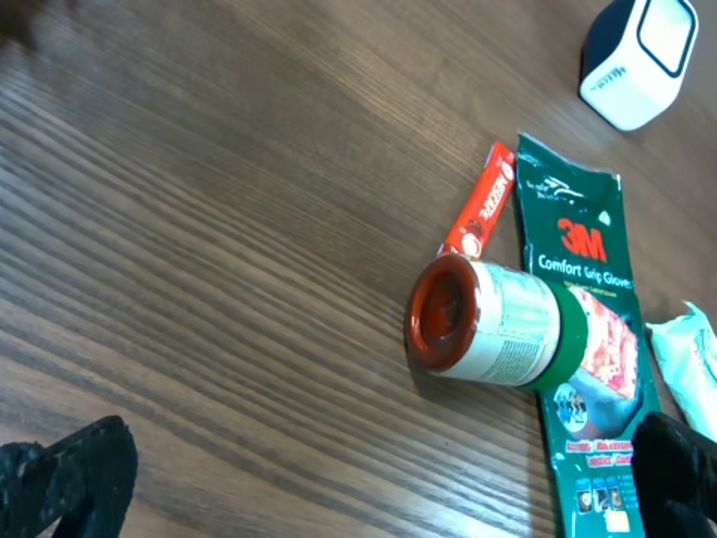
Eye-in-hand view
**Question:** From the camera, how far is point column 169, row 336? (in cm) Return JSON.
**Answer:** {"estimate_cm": 22.1}

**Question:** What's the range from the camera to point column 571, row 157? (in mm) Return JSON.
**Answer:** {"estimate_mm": 436}

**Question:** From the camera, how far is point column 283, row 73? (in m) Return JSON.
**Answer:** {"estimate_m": 0.299}

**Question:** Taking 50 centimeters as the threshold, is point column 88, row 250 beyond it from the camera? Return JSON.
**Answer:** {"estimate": false}

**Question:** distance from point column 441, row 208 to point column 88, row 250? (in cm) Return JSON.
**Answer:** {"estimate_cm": 21.0}

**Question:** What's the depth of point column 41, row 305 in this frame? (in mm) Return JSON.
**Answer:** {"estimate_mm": 201}

